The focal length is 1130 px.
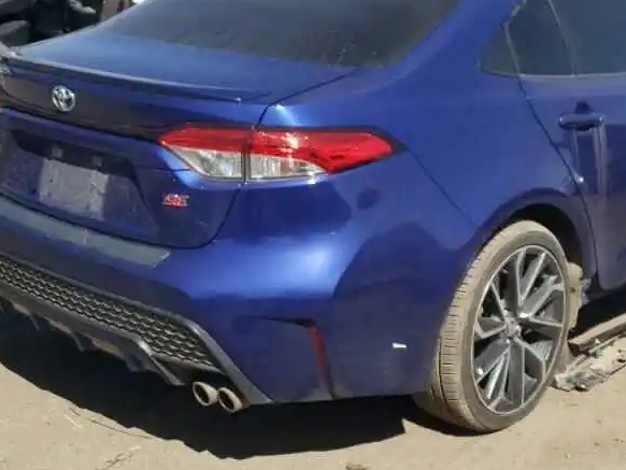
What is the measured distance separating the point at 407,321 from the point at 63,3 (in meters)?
5.80

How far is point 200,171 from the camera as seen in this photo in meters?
3.23

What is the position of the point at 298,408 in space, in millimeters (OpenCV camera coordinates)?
(-46, 603, 4068)

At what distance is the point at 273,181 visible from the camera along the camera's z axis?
3180 mm

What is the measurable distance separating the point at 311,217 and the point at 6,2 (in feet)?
19.1

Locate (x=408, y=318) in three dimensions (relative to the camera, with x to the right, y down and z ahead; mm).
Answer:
(284, 247, 3382)

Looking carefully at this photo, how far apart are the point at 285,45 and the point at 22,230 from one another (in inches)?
40.1

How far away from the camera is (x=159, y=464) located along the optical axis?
12.1 ft

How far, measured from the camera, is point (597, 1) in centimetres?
423

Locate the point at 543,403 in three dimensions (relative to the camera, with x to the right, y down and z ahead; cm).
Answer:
(83, 61, 410)

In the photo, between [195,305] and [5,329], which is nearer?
[195,305]

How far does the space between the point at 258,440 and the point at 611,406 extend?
1284mm

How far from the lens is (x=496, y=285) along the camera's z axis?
3.67 m

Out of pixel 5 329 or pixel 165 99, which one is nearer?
pixel 165 99

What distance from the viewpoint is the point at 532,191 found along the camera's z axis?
12.0ft

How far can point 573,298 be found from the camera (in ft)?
13.2

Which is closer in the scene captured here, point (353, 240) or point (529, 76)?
point (353, 240)

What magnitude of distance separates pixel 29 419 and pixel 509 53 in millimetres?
2028

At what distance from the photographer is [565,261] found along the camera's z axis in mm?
3923

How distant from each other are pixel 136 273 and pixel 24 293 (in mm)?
590

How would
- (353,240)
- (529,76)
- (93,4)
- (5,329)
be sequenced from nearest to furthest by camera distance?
1. (353,240)
2. (529,76)
3. (5,329)
4. (93,4)

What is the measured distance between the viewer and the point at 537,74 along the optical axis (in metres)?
3.83

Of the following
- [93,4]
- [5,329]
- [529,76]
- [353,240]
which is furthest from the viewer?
[93,4]
